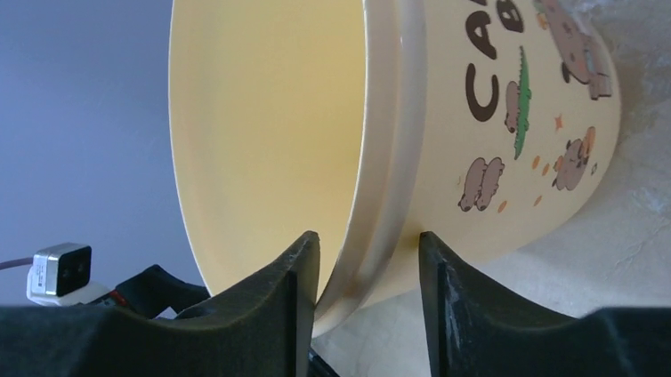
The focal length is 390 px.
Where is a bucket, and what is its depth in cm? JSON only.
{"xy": [396, 105], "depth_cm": 11.0}
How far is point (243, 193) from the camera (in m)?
0.26
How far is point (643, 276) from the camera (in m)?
0.27
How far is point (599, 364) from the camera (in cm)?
3.8
